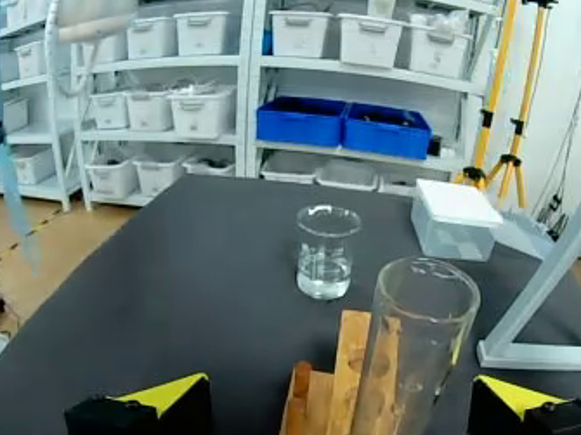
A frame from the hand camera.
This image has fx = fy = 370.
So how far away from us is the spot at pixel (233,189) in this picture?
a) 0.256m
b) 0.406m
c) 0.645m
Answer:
c
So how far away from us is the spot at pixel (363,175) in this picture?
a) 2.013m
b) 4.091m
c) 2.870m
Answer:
a
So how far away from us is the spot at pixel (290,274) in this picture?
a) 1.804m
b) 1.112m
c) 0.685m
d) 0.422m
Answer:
d
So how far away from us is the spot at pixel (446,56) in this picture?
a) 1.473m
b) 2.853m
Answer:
a
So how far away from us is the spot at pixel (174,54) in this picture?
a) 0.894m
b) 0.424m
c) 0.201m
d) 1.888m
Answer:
d
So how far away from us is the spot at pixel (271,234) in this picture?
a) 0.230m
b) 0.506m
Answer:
b
